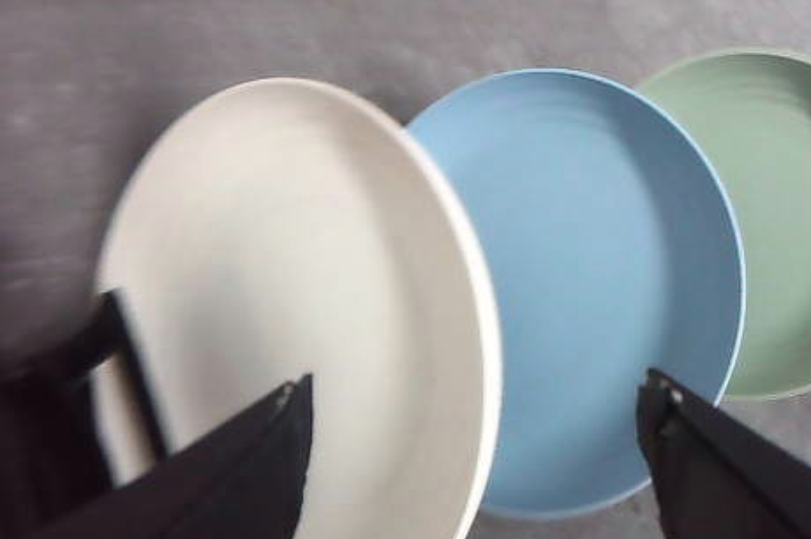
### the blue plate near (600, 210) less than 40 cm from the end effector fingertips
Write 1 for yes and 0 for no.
1

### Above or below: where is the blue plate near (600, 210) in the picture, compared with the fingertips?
above

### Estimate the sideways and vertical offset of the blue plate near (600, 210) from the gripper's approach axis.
5.6 cm to the right and 4.6 cm down

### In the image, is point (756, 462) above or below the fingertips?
below

